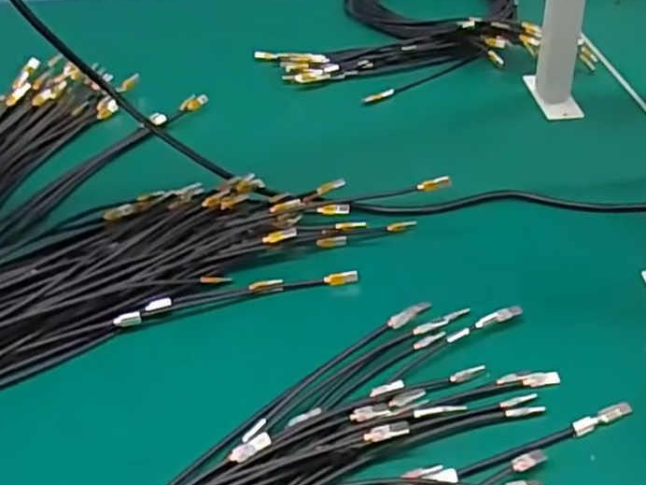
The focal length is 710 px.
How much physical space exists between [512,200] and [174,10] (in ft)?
2.364

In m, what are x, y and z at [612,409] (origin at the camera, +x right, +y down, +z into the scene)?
(0.178, 0.103, 0.419)

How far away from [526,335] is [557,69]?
345mm

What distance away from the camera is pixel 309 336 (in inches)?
20.55

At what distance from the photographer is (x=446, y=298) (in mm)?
513

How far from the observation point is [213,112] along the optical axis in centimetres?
75.9

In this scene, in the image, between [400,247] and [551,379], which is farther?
[400,247]

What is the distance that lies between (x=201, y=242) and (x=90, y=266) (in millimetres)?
78

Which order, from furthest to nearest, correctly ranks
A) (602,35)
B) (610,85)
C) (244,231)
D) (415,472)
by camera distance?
(602,35)
(610,85)
(244,231)
(415,472)

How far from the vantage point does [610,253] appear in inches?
20.69

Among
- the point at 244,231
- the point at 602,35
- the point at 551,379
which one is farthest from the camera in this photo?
the point at 602,35

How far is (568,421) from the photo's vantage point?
415 mm

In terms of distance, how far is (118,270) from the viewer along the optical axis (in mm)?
531

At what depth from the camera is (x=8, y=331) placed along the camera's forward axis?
50.0 centimetres

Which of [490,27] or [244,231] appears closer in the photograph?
[244,231]

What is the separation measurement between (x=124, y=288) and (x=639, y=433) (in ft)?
1.181

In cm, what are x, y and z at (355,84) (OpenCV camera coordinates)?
(3.6, -17.8, 79.4)

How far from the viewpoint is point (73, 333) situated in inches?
20.00

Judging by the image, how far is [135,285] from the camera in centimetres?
52.8

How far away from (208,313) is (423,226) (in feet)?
0.592

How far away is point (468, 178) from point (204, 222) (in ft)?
0.766

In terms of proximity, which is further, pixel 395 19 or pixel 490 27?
pixel 395 19

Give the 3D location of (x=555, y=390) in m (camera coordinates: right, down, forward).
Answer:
(0.146, 0.093, 0.434)
